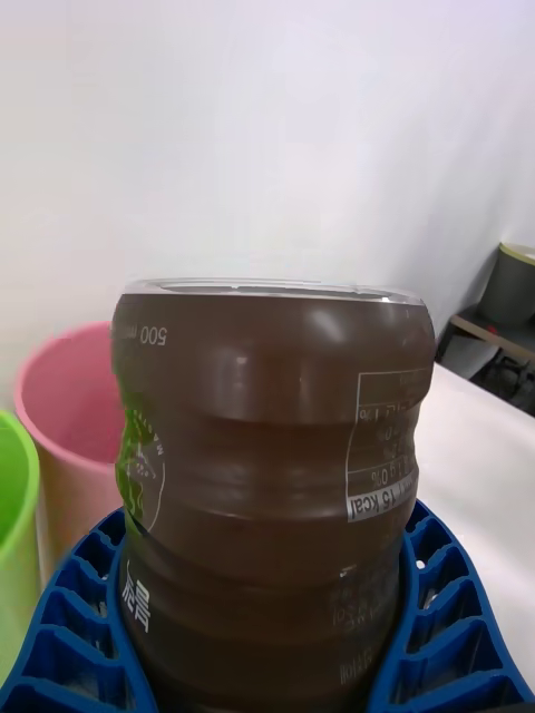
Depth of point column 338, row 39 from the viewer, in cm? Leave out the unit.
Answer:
49
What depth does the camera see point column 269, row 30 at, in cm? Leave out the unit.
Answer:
42
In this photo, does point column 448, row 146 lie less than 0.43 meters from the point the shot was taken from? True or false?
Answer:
false
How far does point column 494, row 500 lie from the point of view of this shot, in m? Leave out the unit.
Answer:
0.59
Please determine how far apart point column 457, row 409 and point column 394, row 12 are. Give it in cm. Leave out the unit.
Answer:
60
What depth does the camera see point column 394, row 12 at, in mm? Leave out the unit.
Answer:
525
